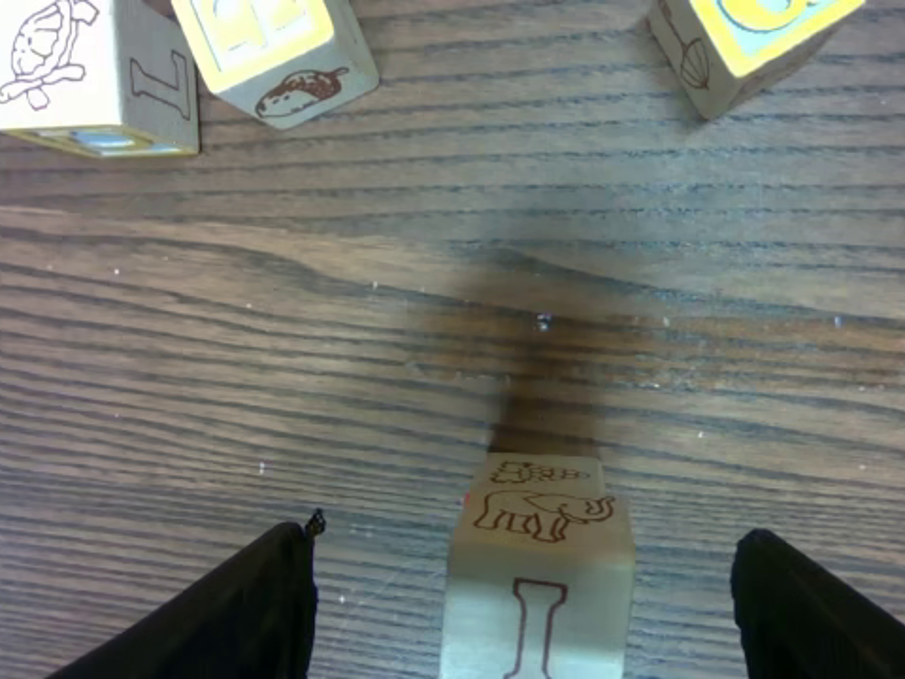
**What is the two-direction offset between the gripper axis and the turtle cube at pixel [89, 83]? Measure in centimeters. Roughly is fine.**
left 10, up 7

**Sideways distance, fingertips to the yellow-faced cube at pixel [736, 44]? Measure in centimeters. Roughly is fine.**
right 4

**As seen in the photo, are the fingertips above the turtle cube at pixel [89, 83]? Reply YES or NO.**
NO

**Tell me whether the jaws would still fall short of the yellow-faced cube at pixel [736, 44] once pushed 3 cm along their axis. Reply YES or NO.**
YES

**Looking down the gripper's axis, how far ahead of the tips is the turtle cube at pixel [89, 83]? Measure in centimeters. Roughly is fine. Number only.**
7

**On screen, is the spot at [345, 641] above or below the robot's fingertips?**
below

